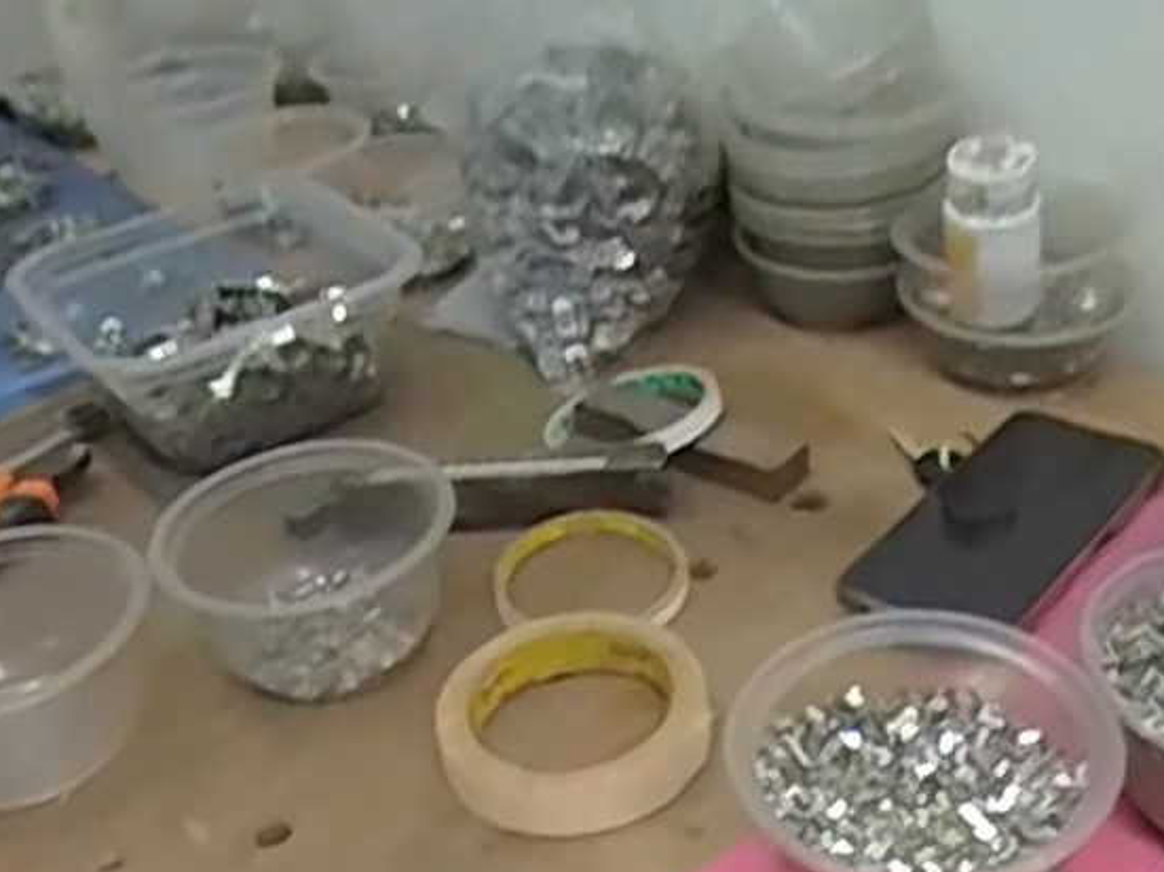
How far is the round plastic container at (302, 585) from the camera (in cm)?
62.6
